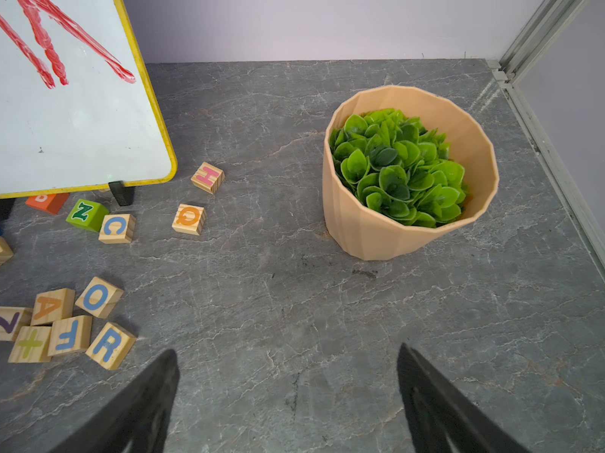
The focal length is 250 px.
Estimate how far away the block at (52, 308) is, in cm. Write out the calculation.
Real size: about 2.9 cm
Opposite edges: (49, 291), (55, 320)
Size in the image = sqrt((55 - 49)^2 + (320 - 291)^2) = 30 px
Distance = focal length * real size / size in the image = 250 * 2.9 / 30 = 24.2 cm
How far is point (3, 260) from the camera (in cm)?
28.9
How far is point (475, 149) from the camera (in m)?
0.220
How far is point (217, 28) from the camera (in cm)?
40.1
